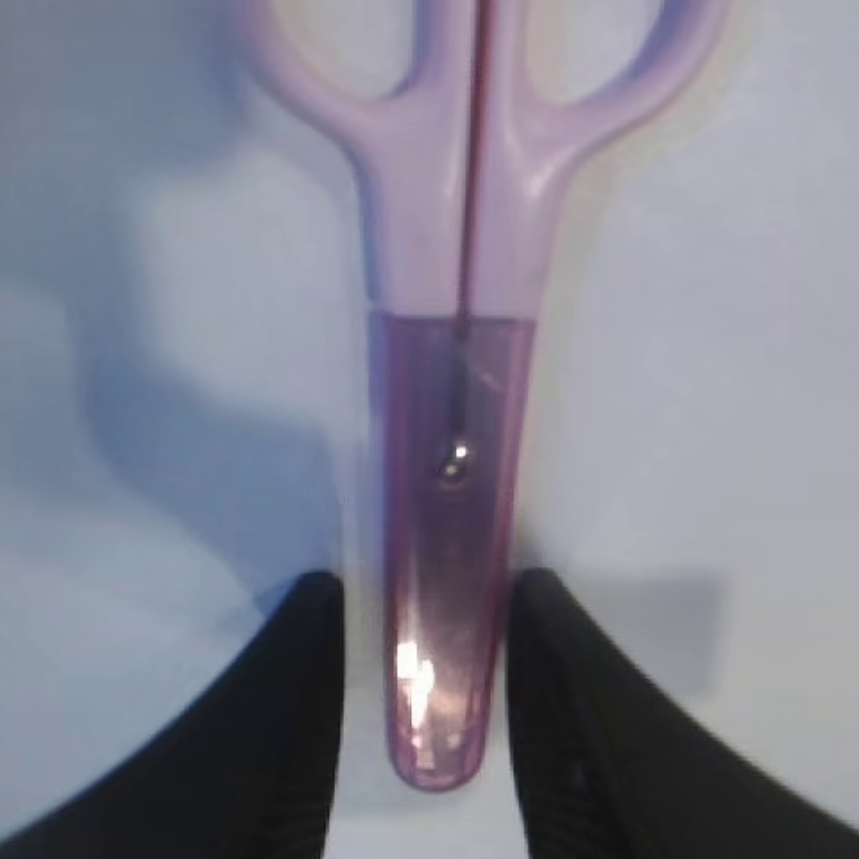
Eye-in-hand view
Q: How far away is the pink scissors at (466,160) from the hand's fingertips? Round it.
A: About 6 centimetres
